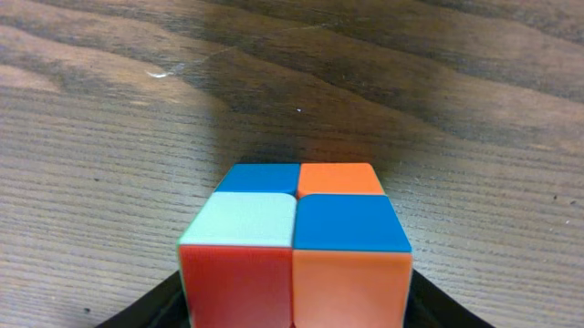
What depth does the camera see point <335, 138> at? Tell me briefly.
Maybe 10.2 cm.
From the camera, how far is point <498, 208>? Answer in a sentence.
The depth is 10.8 cm.
distance from point <160, 301> to point <286, 264>? Answer in a sentence.
The distance is about 2.9 cm.
Going by depth from the camera, is point <160, 301> the nearer one relative to point <55, 108>? (yes/no)
yes
